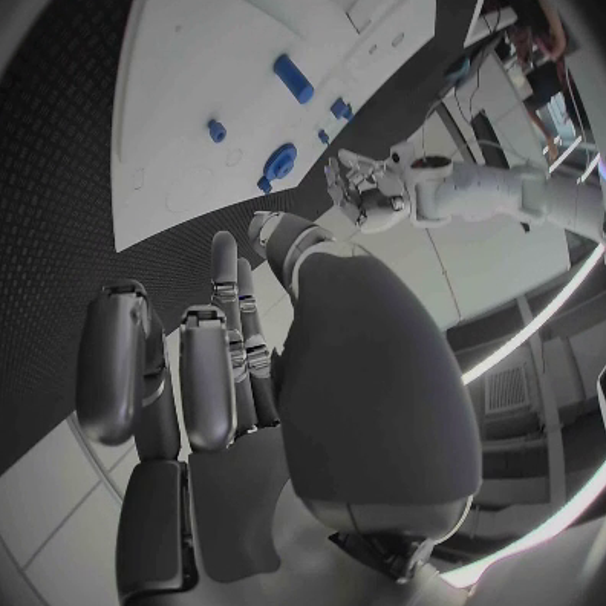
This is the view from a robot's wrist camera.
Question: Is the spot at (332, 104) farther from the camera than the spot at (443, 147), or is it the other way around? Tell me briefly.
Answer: The spot at (443, 147), by depth.

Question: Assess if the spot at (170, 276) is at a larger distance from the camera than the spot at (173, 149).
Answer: yes

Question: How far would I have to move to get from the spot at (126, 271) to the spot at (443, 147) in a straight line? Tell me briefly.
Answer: I'd say 167.9 centimetres.

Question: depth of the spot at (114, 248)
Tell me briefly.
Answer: Around 17.1 centimetres.

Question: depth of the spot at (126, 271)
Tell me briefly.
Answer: Its depth is about 22.2 centimetres.

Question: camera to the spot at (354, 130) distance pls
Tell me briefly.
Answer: 42.0 centimetres from the camera.

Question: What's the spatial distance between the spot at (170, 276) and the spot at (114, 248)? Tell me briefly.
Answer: Approximately 19.5 centimetres.

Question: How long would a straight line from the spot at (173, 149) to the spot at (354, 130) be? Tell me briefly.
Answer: Close to 42.6 centimetres.

